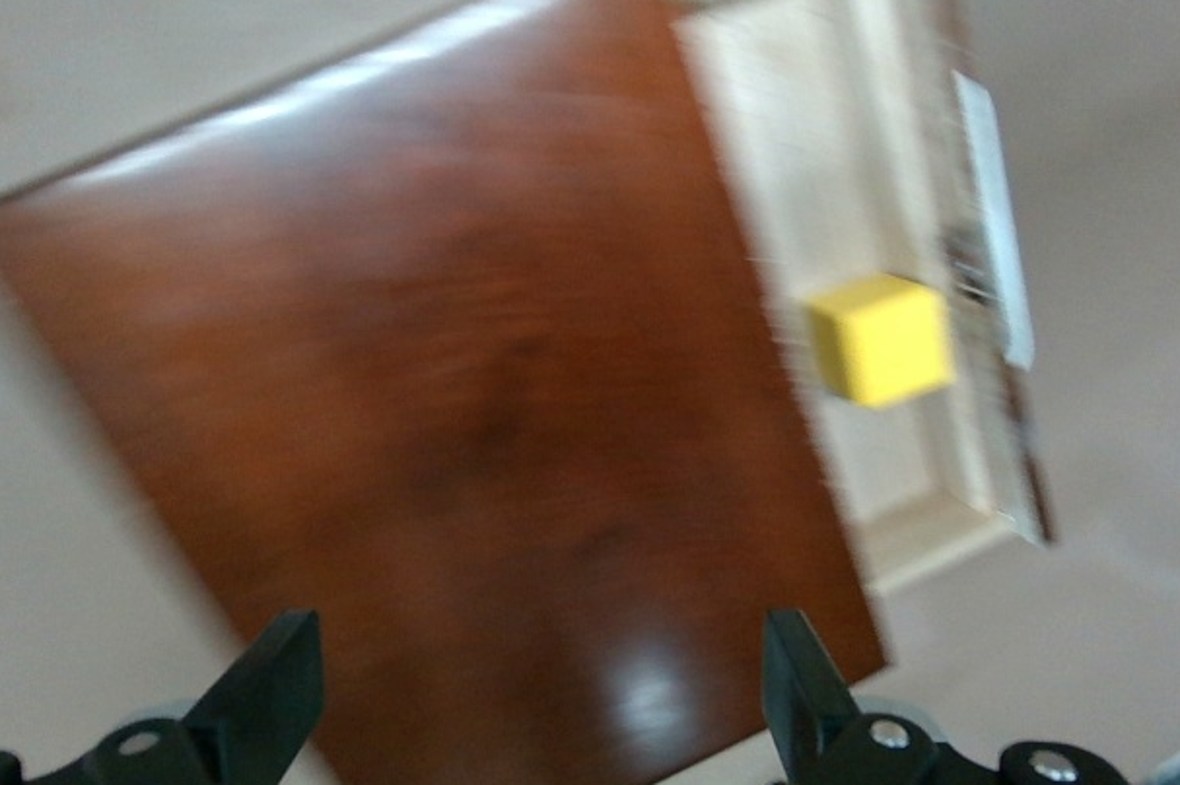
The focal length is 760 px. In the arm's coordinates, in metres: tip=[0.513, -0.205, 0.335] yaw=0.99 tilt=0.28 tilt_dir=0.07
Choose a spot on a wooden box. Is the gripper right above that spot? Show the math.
Wooden box: pixel (432, 407)
Where the gripper would land: (502, 410)
Gap right in the picture ≈ -0.027 m
Gap up in the picture ≈ 0.004 m
Picture right, in the arm's axes = (cos(yaw), sin(yaw)) = (cos(0.99), sin(0.99)) = (0.549, 0.836)
Picture up, in the arm's axes = (-sin(yaw), cos(yaw)) = (-0.836, 0.549)
Move = gap right × picture right + gap up × picture up = -0.027 × (0.549, 0.836) + 0.004 × (-0.836, 0.549) = (-0.018, -0.020) m
New position = tip + move = (0.513, -0.205) + (-0.018, -0.020) = (0.495, -0.225) m
Length of the move = √((-0.018)² + (-0.020)²) = 0.027 m
Lined up (within 0.02 m)? 0.027 ≥ 0.02, so no
